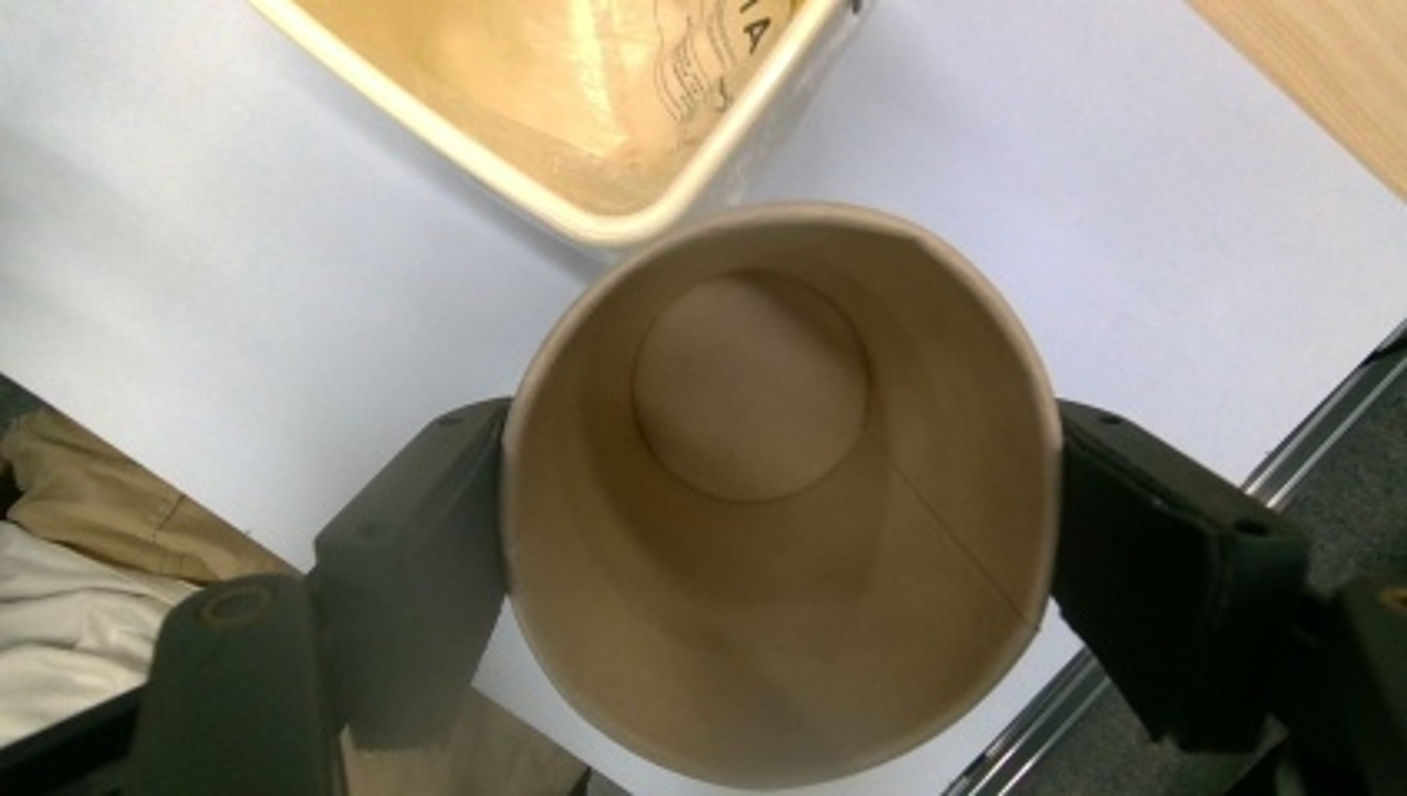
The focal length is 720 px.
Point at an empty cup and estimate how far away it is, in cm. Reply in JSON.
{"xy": [781, 499], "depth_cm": 17.4}
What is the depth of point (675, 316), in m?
0.164
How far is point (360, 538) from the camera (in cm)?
6.6
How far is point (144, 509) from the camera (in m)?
0.454
